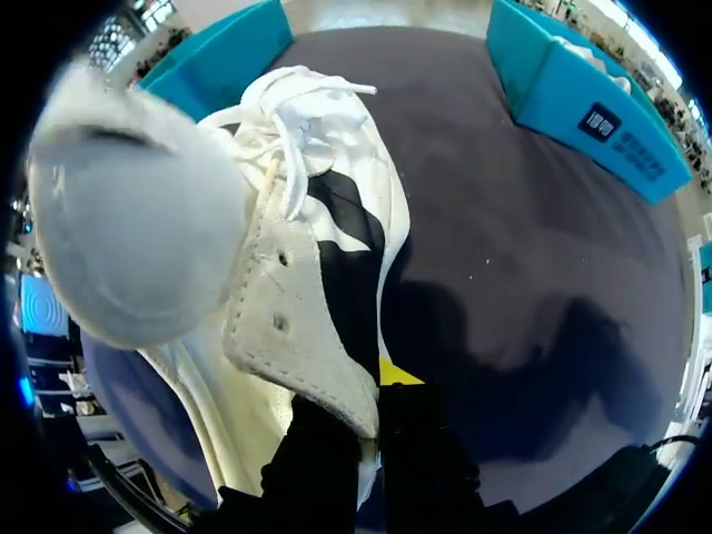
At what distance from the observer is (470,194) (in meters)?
0.199

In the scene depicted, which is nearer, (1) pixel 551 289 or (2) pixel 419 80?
(1) pixel 551 289

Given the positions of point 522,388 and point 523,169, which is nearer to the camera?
point 522,388

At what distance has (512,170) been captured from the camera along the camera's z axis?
200mm

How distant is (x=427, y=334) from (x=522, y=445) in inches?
6.57

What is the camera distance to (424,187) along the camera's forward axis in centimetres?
20.4

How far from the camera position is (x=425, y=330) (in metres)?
0.181

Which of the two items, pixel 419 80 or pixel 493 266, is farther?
pixel 419 80

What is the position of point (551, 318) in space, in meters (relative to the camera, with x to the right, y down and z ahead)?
(0.170, 0.043, 0.171)

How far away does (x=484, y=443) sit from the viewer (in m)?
0.156

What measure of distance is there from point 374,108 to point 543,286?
0.875 ft

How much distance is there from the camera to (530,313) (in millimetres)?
174

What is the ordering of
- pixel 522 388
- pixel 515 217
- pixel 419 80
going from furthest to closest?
pixel 419 80
pixel 515 217
pixel 522 388

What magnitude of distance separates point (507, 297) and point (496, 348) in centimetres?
4.5

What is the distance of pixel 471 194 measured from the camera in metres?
0.199

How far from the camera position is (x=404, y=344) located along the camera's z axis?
181mm

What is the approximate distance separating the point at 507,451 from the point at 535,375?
8.4 centimetres

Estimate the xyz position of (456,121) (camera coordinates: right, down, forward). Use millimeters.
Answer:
(98, -175, 216)

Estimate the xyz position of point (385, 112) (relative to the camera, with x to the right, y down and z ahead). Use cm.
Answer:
(1.6, -18.6, 22.6)

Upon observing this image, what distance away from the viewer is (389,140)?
0.712 ft

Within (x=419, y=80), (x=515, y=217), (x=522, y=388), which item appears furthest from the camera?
(x=419, y=80)

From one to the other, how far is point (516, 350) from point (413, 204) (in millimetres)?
162

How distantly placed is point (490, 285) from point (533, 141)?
20.2cm
